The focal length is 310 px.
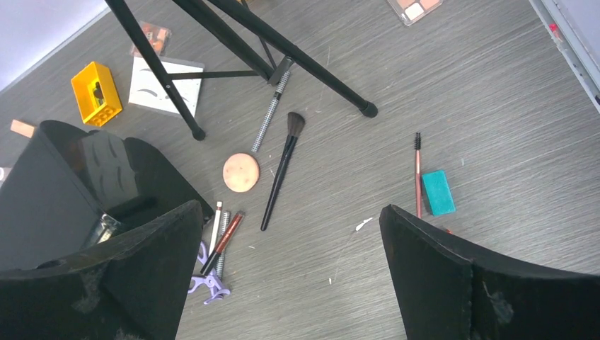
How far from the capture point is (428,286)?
0.317 feet

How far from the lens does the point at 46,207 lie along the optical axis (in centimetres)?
33.4

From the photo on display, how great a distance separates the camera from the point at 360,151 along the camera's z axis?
1.350 feet

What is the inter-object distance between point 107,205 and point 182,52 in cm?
31.8

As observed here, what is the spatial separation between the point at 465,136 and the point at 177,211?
0.36 metres

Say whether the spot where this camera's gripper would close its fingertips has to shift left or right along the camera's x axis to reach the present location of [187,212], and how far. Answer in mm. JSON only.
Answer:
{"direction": "left", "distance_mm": 43}

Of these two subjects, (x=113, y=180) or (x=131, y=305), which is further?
(x=113, y=180)

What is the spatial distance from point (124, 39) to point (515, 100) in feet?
2.12

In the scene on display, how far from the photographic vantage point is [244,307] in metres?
0.45

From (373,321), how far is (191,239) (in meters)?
0.34

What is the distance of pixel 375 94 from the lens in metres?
0.41

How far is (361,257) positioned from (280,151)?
0.609 feet

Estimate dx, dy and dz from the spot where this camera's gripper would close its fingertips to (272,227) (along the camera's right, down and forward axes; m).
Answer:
(-0.032, 0.060, 0.297)

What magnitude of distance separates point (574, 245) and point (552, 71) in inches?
7.70

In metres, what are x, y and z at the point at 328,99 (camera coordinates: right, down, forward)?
(0.046, -0.105, 0.432)

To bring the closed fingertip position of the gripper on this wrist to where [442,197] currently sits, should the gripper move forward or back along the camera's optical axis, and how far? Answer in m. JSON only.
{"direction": "forward", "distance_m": 0.202}

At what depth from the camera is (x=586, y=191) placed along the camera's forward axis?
1.075ft

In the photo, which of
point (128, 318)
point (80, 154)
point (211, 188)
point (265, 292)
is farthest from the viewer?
point (211, 188)

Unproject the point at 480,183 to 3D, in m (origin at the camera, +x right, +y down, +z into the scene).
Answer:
(0.219, 0.011, 0.361)

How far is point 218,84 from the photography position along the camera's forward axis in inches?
19.50

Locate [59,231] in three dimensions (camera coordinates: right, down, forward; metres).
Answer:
(-0.253, 0.062, 0.323)

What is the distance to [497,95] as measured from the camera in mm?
362

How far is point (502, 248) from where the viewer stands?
34.9 centimetres

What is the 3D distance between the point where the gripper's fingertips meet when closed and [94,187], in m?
0.28

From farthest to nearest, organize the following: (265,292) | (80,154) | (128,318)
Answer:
(265,292), (80,154), (128,318)

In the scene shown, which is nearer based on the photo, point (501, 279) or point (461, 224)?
point (501, 279)

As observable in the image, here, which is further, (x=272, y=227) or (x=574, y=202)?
(x=272, y=227)
